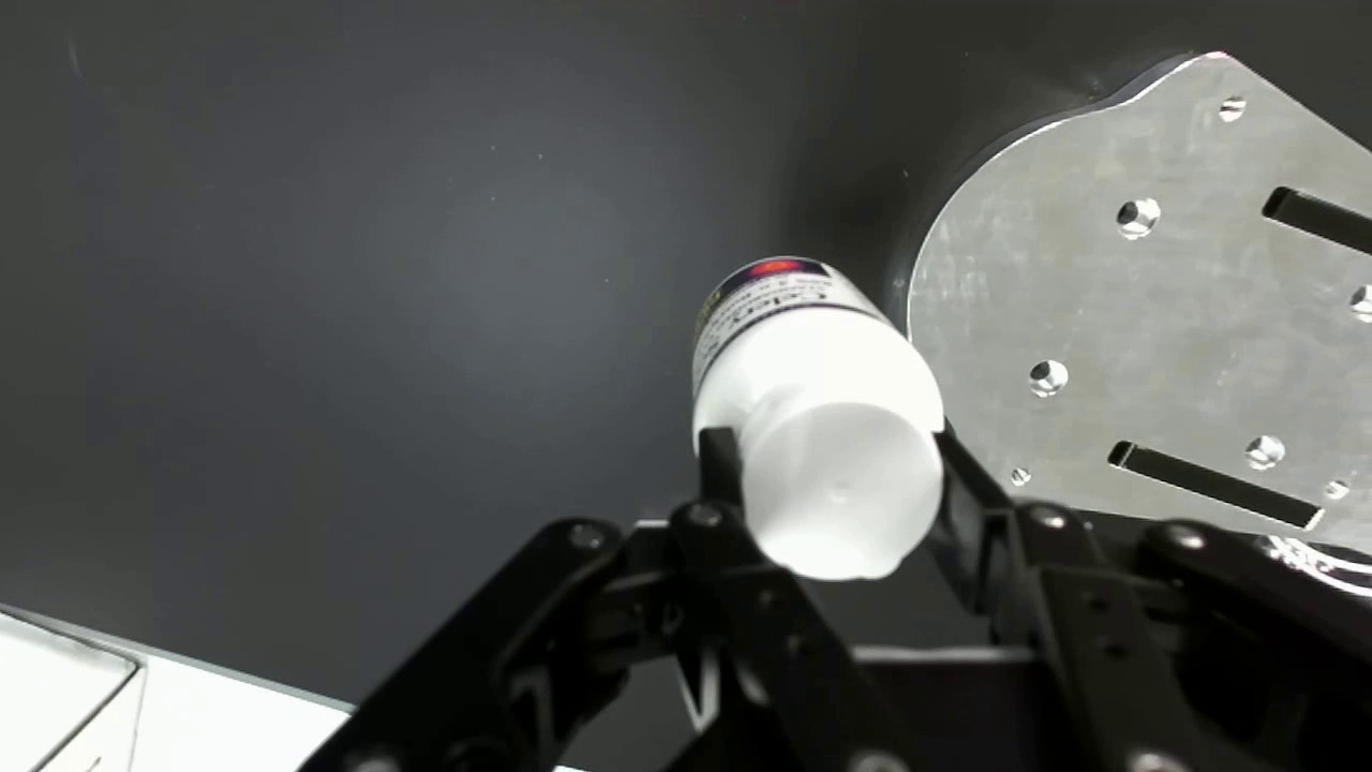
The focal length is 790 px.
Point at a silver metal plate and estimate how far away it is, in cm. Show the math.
Position in the image: (1203, 330)
Edges: (1139, 85), (1139, 516)
Apparent span = 516 − 85 = 431 px
Actual span ≈ 18.2 cm
Distance = focal length × actual span ÷ apparent span = 790 × 18.2 ÷ 431 = 33.4 cm
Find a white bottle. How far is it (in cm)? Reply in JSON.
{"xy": [811, 379], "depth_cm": 15.2}
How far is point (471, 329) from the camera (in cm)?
35.9
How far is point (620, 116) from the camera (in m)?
0.320
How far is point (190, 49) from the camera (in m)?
0.318
